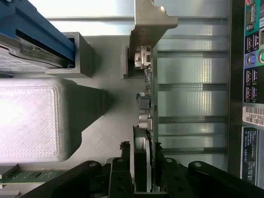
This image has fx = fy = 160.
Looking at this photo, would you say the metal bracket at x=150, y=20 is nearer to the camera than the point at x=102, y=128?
yes

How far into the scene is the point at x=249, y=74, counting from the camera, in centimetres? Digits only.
17.1

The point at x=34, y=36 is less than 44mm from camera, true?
no

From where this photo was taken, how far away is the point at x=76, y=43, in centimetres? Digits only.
15.0

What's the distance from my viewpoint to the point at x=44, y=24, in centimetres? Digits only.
9.7

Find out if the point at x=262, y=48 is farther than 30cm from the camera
no

